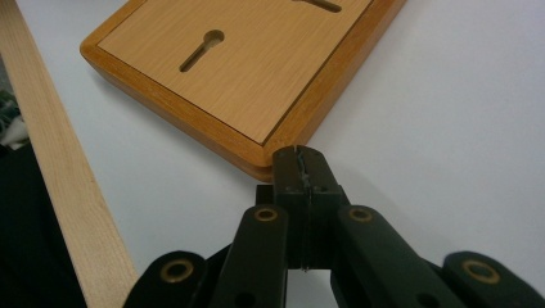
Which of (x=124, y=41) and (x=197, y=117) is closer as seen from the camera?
(x=197, y=117)

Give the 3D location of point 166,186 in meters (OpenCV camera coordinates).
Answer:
(-0.048, 0.015, 0.127)

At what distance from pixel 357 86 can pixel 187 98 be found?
0.269ft

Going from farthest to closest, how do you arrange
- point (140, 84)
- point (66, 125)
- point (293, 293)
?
point (66, 125) > point (140, 84) > point (293, 293)

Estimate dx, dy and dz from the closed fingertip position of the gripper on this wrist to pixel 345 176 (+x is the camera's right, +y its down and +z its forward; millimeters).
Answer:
(23, 3, 9)

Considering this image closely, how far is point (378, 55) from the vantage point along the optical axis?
0.14 meters

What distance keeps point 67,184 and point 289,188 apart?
14.0 cm

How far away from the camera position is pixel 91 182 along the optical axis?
0.15m

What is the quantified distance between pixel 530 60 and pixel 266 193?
148 millimetres

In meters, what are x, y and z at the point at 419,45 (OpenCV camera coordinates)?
(0.077, -0.057, 0.145)

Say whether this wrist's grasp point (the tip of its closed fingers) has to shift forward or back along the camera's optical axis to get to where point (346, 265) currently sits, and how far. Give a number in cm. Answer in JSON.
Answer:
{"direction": "back", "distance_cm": 4.8}

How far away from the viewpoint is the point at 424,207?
0.11 m

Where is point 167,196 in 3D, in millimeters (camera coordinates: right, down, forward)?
(-47, 19, 125)

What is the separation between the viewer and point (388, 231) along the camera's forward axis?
0.207ft

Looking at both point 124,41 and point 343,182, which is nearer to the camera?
point 343,182

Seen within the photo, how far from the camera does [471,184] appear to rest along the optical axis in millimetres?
115

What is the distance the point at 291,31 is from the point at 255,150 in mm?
62

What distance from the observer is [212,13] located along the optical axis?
0.15 m

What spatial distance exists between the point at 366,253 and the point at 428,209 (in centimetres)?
7.2

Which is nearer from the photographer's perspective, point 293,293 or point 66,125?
point 293,293

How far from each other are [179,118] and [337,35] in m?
0.08

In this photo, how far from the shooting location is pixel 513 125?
12.3cm

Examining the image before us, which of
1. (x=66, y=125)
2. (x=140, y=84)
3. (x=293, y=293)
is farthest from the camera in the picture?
(x=66, y=125)

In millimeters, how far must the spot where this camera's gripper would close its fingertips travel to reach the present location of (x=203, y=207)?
43

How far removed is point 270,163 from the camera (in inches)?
3.71

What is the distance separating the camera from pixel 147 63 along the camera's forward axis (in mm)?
136

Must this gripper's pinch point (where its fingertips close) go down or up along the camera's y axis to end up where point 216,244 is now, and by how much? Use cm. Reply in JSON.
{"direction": "down", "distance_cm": 3.1}
